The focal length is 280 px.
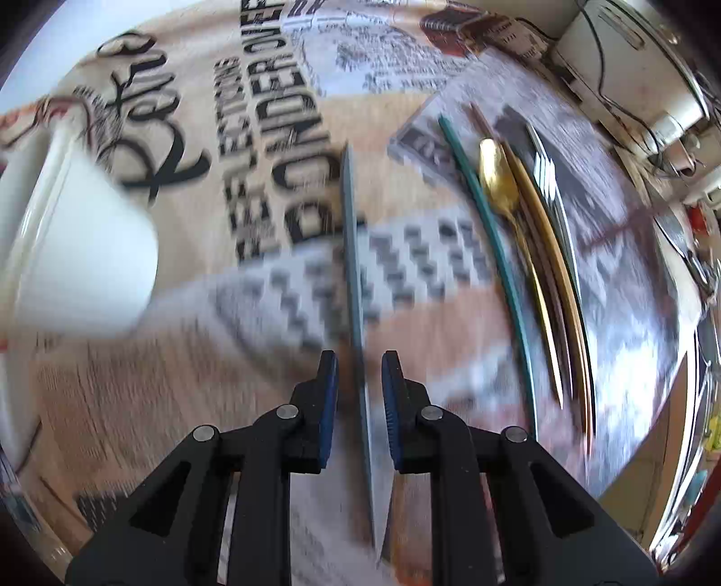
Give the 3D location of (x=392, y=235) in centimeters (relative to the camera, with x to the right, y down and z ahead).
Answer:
(1.7, -2.9, 14.6)

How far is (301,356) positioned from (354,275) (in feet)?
0.155

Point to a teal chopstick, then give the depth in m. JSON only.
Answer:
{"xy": [493, 231], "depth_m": 0.153}

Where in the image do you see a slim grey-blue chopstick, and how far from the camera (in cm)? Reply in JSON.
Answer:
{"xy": [353, 253], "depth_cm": 14.0}

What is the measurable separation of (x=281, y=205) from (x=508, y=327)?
5.76 inches

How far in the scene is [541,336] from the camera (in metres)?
0.148

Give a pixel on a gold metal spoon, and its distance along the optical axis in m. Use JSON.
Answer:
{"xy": [498, 174], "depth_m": 0.158}

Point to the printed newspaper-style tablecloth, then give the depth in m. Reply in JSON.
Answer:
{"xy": [280, 135], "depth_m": 0.151}

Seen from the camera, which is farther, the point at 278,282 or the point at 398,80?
the point at 398,80

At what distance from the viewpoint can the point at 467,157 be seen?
0.534ft

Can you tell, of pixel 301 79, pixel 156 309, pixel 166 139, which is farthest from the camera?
pixel 301 79

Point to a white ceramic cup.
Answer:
(86,253)

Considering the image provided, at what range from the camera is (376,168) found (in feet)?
0.507

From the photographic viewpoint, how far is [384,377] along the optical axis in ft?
0.358

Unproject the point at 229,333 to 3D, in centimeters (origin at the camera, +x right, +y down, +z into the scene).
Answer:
(-6.4, 2.1, 12.3)

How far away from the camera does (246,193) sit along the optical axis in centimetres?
14.0

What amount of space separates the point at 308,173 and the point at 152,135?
5.36 inches

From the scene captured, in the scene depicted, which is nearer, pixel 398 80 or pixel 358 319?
pixel 358 319

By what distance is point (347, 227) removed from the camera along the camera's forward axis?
142mm

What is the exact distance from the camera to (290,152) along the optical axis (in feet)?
0.489

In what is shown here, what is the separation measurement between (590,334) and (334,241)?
7.78 inches

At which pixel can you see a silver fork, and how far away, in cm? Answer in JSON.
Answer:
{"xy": [548, 174], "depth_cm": 17.5}

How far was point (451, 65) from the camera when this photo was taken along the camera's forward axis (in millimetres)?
199
